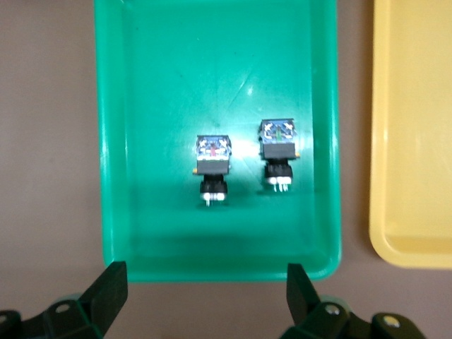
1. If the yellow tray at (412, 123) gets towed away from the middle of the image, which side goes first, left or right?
right
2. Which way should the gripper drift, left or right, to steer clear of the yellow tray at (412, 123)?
left
